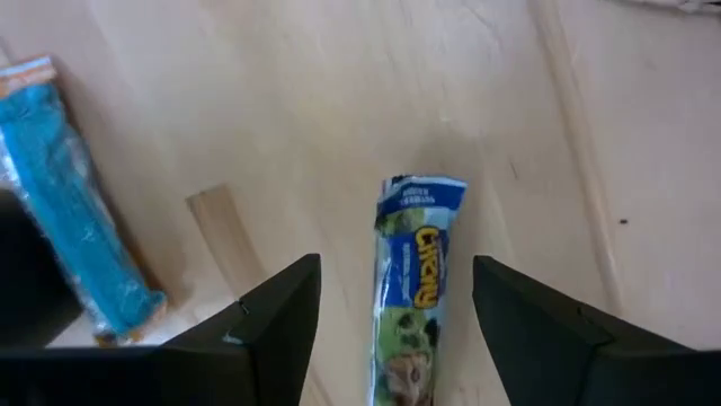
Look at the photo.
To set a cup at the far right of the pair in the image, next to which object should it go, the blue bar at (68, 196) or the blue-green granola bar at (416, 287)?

the blue-green granola bar

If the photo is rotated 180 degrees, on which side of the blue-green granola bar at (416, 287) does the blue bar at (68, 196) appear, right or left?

right

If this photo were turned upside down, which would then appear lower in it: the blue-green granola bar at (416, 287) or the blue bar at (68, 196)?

the blue bar

